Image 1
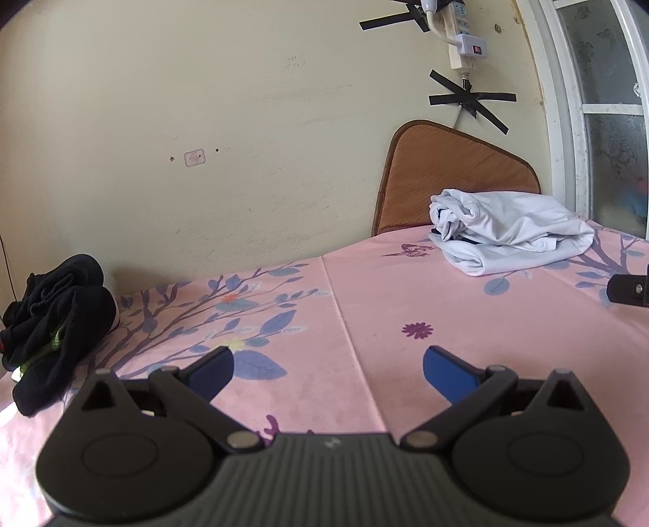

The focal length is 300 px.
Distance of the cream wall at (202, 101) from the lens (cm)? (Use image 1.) 39.8 centimeters
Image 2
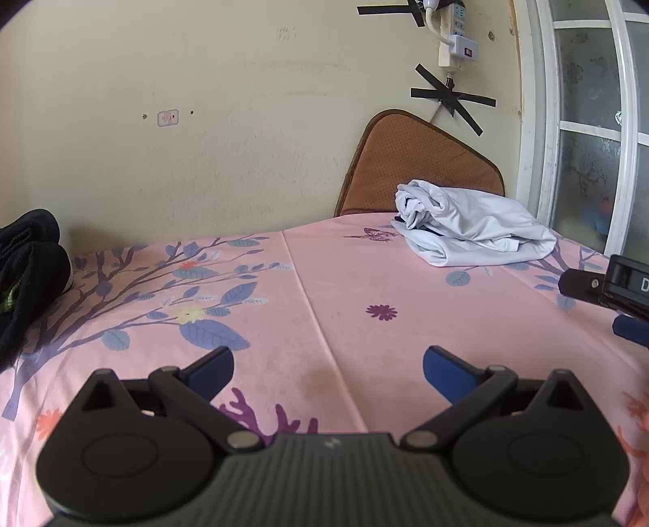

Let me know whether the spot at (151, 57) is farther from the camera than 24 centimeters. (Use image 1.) yes
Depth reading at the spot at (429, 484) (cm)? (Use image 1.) 4.4 centimeters
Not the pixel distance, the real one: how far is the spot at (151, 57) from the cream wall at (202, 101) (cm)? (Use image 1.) 14.7 centimeters
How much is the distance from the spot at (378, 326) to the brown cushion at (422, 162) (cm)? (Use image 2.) 39.9 centimeters
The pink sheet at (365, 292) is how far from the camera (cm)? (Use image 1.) 34.1 centimeters
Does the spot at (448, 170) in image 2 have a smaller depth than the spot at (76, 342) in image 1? no
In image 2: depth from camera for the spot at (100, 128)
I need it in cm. 33.1 centimeters
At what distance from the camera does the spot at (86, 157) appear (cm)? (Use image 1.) 37.4 centimeters
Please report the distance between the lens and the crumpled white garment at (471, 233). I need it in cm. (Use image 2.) 35.3 centimeters
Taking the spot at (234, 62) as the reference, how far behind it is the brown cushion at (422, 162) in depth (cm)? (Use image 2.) 15.5 centimeters
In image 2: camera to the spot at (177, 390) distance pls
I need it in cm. 7.8 centimeters
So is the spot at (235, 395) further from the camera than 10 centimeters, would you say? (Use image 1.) yes
